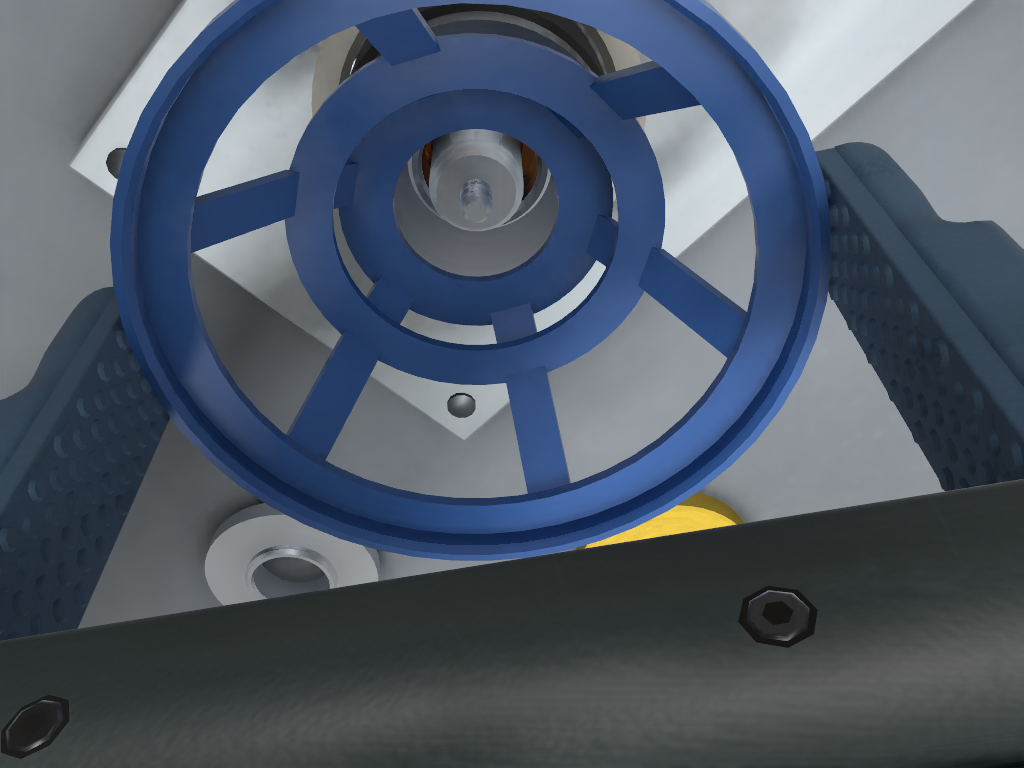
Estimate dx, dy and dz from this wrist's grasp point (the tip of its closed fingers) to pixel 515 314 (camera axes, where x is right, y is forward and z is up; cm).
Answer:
(0.6, 3.1, -0.4)

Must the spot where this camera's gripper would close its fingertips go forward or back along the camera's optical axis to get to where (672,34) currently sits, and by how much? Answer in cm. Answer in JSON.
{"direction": "back", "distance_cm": 2.9}

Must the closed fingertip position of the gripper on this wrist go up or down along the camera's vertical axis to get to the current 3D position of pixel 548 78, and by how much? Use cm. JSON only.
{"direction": "up", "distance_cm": 3.0}

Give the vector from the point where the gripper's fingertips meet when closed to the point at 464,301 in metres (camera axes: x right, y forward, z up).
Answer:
(-0.004, 0.030, -0.002)

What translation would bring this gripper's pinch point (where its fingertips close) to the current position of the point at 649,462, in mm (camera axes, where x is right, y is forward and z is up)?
(30, 14, -32)

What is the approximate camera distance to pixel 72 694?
0.066 m

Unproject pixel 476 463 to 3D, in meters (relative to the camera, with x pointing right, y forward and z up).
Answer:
(-0.011, 0.287, -0.024)

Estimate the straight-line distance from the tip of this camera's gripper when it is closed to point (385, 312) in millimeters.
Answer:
32

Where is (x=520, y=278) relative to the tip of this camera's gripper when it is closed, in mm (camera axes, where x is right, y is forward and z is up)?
(7, 28, 2)

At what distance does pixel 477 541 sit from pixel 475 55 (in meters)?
0.084

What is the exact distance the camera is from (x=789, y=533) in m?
0.064

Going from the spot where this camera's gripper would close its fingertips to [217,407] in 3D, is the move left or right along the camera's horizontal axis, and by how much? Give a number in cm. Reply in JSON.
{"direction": "left", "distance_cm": 4.3}

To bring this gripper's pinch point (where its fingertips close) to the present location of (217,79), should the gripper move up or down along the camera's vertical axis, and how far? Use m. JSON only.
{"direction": "up", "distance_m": 0.022}

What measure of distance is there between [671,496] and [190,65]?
10.2cm

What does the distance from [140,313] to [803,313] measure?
0.101 meters

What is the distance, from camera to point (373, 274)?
0.583 ft

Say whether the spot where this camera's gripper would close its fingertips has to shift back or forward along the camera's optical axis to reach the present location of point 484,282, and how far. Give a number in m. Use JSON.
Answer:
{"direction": "forward", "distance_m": 0.028}

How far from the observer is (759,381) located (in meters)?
0.156

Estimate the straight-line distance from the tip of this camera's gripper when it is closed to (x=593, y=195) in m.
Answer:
0.032

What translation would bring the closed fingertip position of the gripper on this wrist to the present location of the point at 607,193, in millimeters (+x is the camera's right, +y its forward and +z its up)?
(23, 18, 16)
